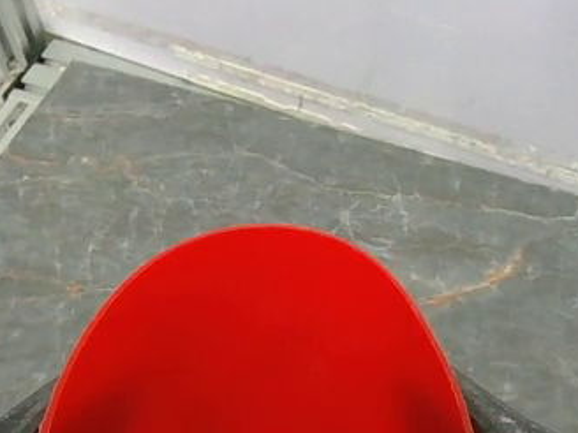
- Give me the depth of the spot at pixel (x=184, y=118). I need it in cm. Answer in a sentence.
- The spot at pixel (x=184, y=118) is at a depth of 48.3 cm.
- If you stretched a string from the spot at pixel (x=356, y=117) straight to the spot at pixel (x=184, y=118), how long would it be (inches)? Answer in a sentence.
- Measured point to point, the spot at pixel (x=356, y=117) and the spot at pixel (x=184, y=118) are 4.7 in apart.
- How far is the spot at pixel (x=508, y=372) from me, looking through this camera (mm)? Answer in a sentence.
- In this image, the depth of the spot at pixel (x=508, y=372) is roughly 366 mm.
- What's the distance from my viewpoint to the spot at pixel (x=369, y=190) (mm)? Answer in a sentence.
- Along the camera's viewing axis, the spot at pixel (x=369, y=190) is 444 mm out.
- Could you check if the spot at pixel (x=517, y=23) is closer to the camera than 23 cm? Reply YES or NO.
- NO
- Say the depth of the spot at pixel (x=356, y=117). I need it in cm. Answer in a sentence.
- In camera coordinates, the spot at pixel (x=356, y=117) has a depth of 47.5 cm.
